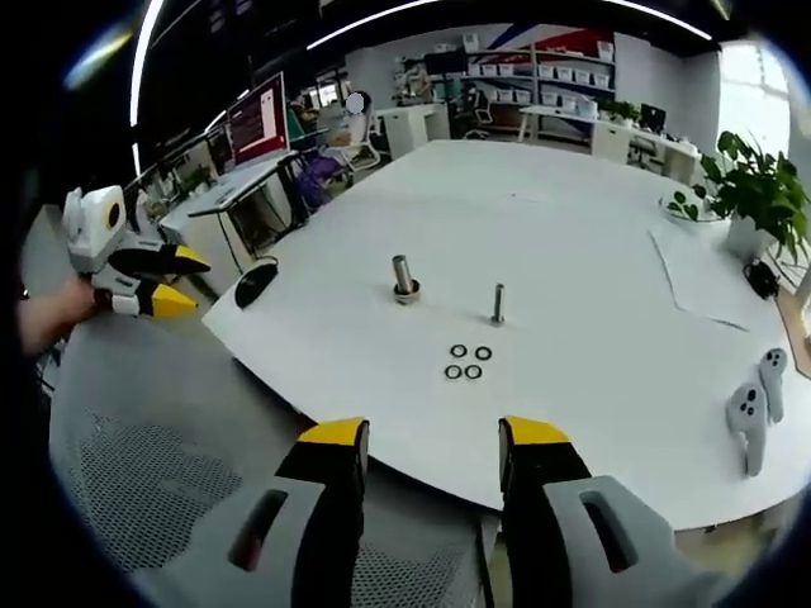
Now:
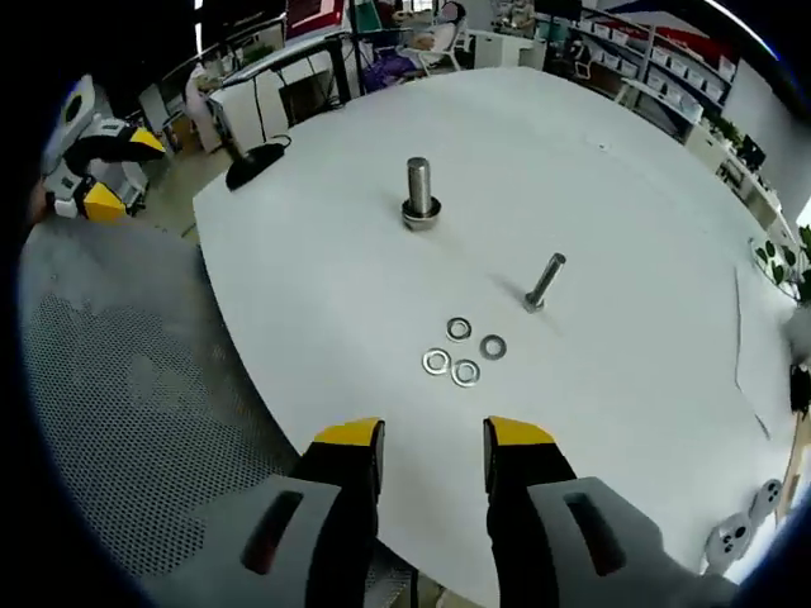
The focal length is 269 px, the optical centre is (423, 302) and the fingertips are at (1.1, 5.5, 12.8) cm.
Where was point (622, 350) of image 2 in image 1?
[569, 324]
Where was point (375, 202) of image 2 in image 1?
[368, 292]
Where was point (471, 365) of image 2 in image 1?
[474, 367]
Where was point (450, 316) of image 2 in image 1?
[450, 346]
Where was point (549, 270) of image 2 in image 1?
[497, 297]
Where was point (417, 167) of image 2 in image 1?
[399, 262]
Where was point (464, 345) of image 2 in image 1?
[465, 358]
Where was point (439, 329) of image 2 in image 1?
[446, 356]
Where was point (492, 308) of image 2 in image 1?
[472, 332]
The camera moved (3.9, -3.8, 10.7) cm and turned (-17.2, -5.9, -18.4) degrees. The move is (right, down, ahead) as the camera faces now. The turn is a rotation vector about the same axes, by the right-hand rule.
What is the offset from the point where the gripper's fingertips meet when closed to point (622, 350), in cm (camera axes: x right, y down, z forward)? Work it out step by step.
Same point in image 1: (569, 324)
Lens distortion: large, but it has little effect on this depth
Without the rotation = (569, 324) rotated by (17.2, 5.9, 18.4) degrees = (603, 295)
Parallax in y = 295 - 350 = -55 px
Pixels from centre = 295 - 302 = -7 px
Depth = (focal length × move down - pixels from centre × move ahead) / parallax = (269 × (-3.8) - (-7) × 10.7) / (-55) = (-1022.2 - (-74.9)) / (-55) = -947.3 / (-55) = 17.2 cm
Right of the camera ≈ 16.2 cm
Down from the camera ≈ 3.9 cm
Offset = (right, down, depth) - fingertips = (16.2, 3.9, 17.2) - (1.1, 5.5, 12.8) = (15.1, -1.6, 4.4) cm
Would closing now pinch that exact spot? no
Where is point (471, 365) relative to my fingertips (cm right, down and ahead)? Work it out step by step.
Same point in image 1: (474, 367)
Lens distortion: small
Without the rotation = (474, 367) rotated by (17.2, 5.9, 18.4) degrees = (490, 304)
Parallax in y = 304 - 365 = -61 px
Pixels from centre = 304 - 302 = 2 px
Depth = (focal length × move down - pixels from centre × move ahead) / parallax = (269 × (-3.8) - 2 × 10.7) / (-61) = (-1022.2 - 21.4) / (-61) = -1043.6 / (-61) = 17.1 cm
Right of the camera = (x - centre x) × depth / focal length = (471 - 423) × 17.1 / 269 = 3.1 cm
Down from the camera = (y - centre y) × depth / focal length = (365 - 302) × 17.1 / 269 = 4.0 cm
Offset = (right, down, depth) - fingertips = (3.1, 4.0, 17.1) - (1.1, 5.5, 12.8) = (2.0, -1.5, 4.3) cm
Would closing now pinch that exact spot? no
